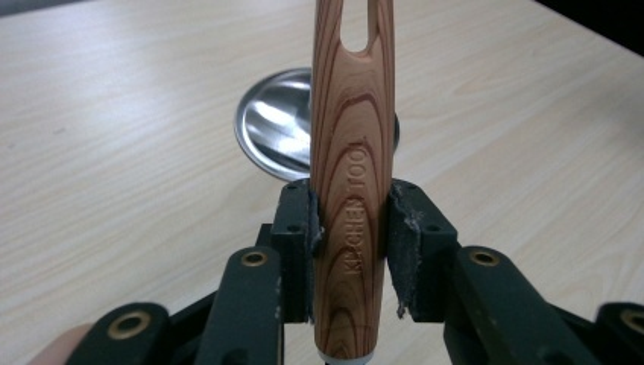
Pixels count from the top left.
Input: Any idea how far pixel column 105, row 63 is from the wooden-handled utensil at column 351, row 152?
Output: Approximately 33.9 centimeters
